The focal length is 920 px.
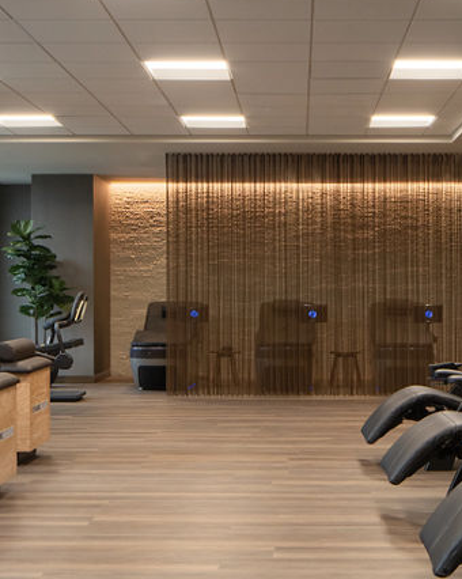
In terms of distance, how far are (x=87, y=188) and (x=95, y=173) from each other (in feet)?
0.81

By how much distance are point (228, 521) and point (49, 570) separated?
3.80 feet

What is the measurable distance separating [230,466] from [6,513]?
187cm

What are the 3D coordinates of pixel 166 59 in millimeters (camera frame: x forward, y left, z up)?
(7546, 519, 1844)

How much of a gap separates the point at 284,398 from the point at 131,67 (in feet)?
16.1

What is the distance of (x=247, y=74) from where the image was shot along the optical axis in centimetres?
802

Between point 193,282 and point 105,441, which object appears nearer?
point 105,441

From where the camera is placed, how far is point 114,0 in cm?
611

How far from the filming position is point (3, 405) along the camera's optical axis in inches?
196

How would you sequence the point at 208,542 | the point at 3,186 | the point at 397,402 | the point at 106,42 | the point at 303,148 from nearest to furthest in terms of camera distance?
1. the point at 208,542
2. the point at 397,402
3. the point at 106,42
4. the point at 303,148
5. the point at 3,186

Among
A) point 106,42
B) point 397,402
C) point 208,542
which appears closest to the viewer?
point 208,542

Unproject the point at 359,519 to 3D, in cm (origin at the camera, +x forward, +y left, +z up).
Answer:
(462, -65, -117)

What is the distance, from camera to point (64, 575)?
3625 mm

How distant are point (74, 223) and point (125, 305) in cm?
172

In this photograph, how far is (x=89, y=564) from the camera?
3783mm

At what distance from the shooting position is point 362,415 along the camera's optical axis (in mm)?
9368

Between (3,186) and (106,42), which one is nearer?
(106,42)

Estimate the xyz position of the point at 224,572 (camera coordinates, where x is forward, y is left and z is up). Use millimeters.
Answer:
(3669, 25, -1148)

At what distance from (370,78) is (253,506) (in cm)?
452

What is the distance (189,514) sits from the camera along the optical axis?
4.76 metres

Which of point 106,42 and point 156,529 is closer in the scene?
point 156,529

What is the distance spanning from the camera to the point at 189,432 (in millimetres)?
7987

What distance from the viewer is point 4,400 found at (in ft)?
16.5
